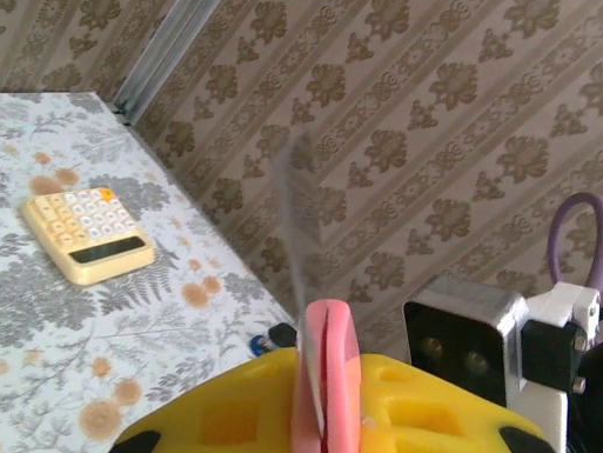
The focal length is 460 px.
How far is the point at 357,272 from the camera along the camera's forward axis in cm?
76.4

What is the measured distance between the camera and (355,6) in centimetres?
66.6

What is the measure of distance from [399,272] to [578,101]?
1.155 feet

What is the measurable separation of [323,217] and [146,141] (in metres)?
0.386

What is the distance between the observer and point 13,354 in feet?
1.485

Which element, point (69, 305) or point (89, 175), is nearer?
point (69, 305)

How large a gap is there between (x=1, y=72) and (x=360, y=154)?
523 mm

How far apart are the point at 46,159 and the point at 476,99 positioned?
0.602m

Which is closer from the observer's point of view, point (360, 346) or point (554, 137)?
point (554, 137)

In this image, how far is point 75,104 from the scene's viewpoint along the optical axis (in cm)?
75.2

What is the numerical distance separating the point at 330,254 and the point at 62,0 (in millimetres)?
535

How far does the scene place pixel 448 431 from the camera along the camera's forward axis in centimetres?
6.7

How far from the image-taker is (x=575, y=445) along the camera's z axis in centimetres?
21.6

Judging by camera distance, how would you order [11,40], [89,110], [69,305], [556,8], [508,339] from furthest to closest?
[89,110] > [11,40] > [556,8] > [69,305] > [508,339]

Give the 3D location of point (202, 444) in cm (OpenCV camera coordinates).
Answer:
(-1.3, 3.0, 6.4)

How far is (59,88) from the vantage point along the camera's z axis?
0.740 metres

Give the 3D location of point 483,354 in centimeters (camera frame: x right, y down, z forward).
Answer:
(6.6, 4.6, 16.4)

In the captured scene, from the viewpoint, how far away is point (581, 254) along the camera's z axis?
0.597 metres

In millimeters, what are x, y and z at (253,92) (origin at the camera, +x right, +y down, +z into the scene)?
(-81, -227, 770)

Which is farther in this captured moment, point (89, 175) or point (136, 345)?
point (89, 175)

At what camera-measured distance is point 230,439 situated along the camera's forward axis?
7.4 centimetres

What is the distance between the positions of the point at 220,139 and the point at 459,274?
466 mm

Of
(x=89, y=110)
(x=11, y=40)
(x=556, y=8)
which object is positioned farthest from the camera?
(x=89, y=110)
